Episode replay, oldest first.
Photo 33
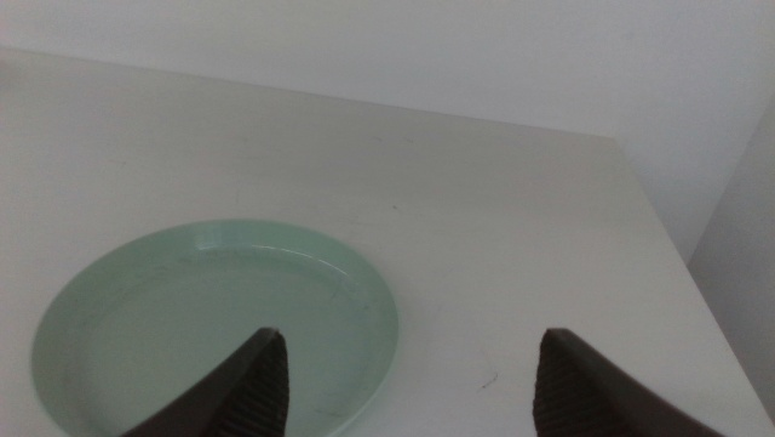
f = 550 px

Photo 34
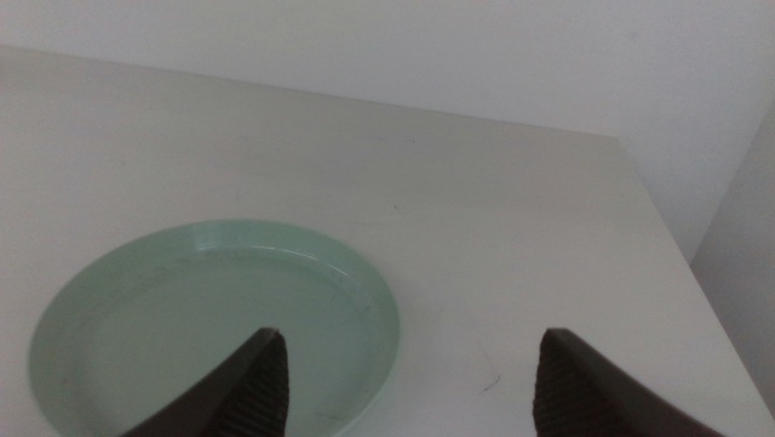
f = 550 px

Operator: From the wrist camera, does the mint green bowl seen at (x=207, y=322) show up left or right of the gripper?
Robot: I'd say left.
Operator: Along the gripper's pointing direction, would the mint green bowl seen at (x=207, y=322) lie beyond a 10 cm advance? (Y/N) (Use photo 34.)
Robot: Y.
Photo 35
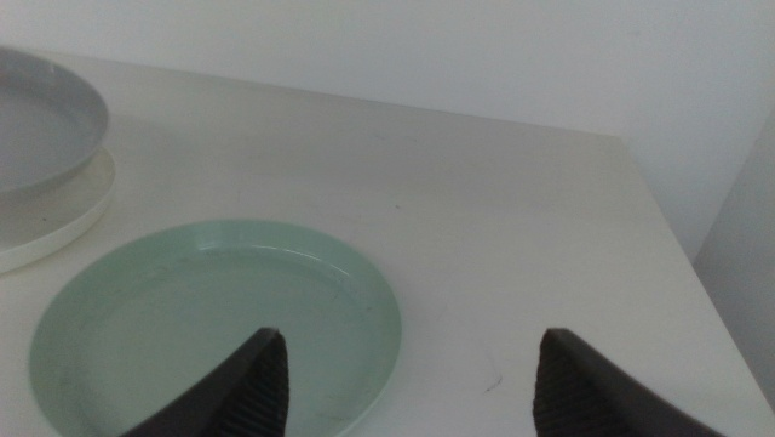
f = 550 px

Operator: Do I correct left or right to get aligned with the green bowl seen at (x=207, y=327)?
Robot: Left, as far as I can tell.
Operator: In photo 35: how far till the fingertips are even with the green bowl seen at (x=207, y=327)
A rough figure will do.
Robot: Close to 17 cm.
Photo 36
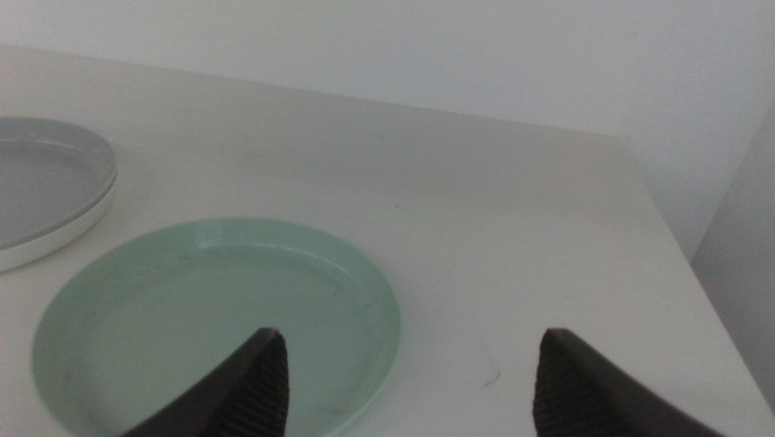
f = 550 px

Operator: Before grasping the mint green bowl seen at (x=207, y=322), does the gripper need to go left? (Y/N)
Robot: Y.
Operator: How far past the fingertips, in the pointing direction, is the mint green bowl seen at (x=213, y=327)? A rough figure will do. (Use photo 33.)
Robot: 17 cm forward.
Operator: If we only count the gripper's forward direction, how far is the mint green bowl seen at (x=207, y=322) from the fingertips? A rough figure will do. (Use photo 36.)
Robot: Around 18 cm to go.
